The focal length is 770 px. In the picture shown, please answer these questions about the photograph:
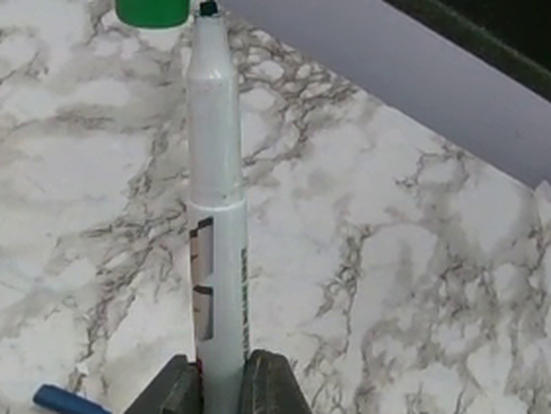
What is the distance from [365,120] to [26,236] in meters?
0.315

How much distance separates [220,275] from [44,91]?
1.512 feet

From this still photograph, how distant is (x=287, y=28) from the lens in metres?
0.729

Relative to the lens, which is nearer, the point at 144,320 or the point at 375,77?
the point at 144,320

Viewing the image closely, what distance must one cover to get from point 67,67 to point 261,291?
0.751 ft

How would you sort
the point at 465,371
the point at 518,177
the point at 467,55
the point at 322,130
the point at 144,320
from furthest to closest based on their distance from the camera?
the point at 518,177, the point at 467,55, the point at 322,130, the point at 465,371, the point at 144,320

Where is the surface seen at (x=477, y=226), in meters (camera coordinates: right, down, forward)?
(0.162, 0.017, 0.624)

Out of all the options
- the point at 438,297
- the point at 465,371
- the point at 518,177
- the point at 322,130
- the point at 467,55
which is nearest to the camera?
the point at 465,371

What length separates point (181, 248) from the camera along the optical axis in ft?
1.654

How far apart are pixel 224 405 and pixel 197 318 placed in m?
0.018

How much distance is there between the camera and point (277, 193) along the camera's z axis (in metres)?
0.569

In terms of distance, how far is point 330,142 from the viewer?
0.629 meters

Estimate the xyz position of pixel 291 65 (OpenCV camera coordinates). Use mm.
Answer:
(13, -121, 680)

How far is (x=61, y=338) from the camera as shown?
431 millimetres

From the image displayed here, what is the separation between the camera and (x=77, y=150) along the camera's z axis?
53.0 cm

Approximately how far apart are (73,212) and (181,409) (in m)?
0.400

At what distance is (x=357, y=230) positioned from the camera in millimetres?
573

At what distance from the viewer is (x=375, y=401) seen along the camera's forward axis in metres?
0.476

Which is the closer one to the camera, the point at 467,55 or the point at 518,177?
the point at 467,55

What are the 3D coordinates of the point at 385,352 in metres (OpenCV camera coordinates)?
(0.073, 0.097, 0.506)

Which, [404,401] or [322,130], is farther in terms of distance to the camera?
[322,130]

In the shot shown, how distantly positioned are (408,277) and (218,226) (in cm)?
44.4

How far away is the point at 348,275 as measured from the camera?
53.9cm
